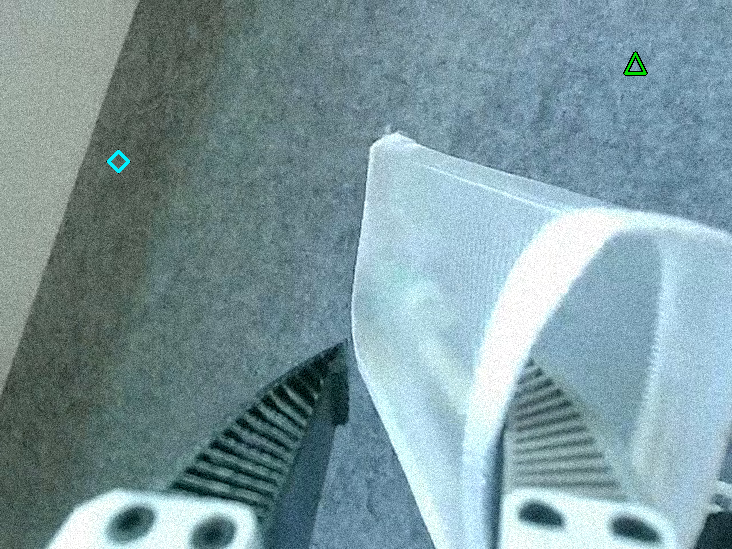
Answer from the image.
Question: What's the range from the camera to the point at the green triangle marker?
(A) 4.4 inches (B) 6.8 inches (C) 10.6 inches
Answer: (C)

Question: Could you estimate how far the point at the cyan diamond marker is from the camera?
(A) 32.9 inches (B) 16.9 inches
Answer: (B)

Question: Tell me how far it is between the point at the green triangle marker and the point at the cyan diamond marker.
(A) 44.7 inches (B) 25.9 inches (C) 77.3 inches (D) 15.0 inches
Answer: (D)

